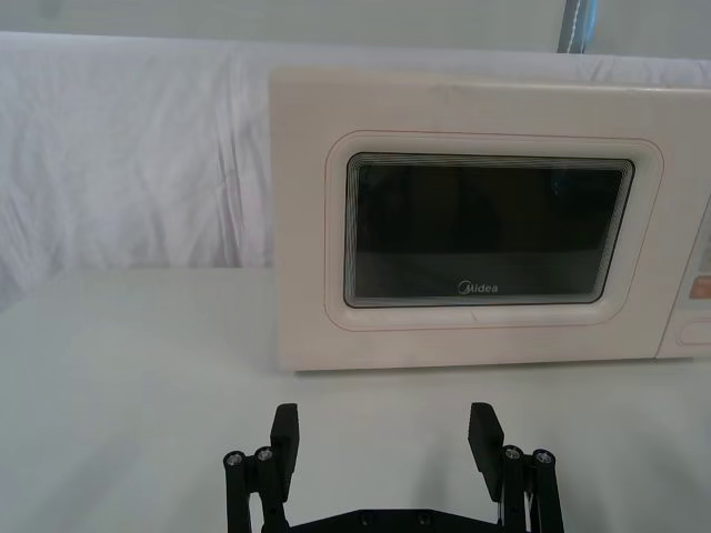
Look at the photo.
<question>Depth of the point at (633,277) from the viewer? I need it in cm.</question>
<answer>38 centimetres.</answer>
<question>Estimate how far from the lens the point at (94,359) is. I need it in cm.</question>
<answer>42 centimetres.</answer>
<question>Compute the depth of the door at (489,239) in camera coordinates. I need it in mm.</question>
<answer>357 millimetres.</answer>
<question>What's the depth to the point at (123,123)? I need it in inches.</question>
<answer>24 inches.</answer>
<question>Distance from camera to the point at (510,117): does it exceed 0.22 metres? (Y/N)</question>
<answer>Y.</answer>
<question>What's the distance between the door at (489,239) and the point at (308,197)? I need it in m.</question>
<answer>0.15 metres.</answer>
